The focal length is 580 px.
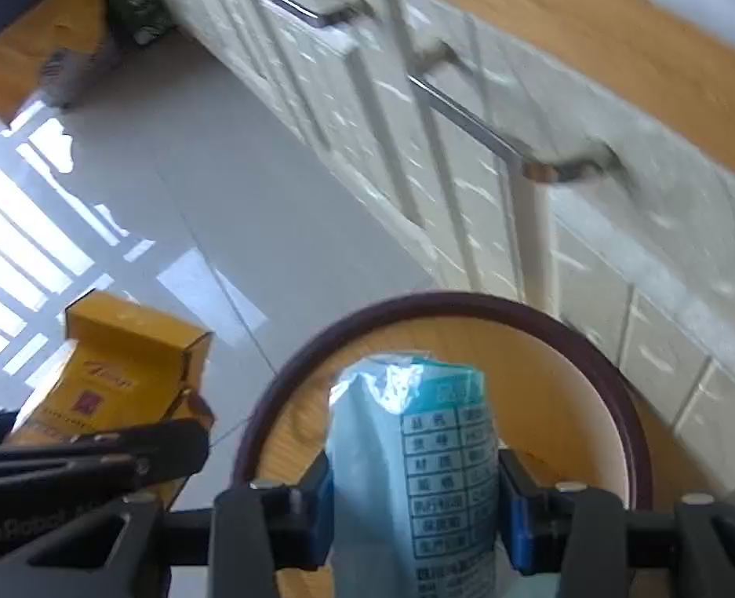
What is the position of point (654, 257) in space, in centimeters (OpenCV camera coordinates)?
(10.9, -1.6, 20.4)

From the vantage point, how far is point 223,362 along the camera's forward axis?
2.362 feet

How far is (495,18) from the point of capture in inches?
5.67

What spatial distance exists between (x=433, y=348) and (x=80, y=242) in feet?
2.618

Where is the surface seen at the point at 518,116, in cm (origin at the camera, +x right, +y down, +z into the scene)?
(6.1, -7.6, 22.8)

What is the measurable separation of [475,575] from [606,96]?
5.68 inches

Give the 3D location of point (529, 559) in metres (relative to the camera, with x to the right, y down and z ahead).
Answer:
(0.027, 0.045, 0.091)

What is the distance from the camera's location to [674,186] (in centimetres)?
16.5

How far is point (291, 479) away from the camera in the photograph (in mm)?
387

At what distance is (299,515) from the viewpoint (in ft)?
0.322

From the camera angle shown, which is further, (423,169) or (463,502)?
(423,169)

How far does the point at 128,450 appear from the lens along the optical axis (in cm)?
13.8

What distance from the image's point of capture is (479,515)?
0.107 meters

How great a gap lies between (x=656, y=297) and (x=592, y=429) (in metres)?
0.148

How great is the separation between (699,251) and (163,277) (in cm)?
77.9

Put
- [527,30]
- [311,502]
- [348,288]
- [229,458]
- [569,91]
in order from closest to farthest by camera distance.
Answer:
[311,502], [527,30], [569,91], [229,458], [348,288]

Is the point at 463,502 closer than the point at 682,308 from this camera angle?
Yes

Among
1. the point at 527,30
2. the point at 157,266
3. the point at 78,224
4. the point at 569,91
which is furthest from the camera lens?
the point at 78,224

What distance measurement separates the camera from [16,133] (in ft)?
4.304

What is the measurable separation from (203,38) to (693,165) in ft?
3.370

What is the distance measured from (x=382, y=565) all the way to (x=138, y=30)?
4.650ft

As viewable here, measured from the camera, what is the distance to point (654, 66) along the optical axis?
0.100 metres

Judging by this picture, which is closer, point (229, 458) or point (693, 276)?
point (693, 276)
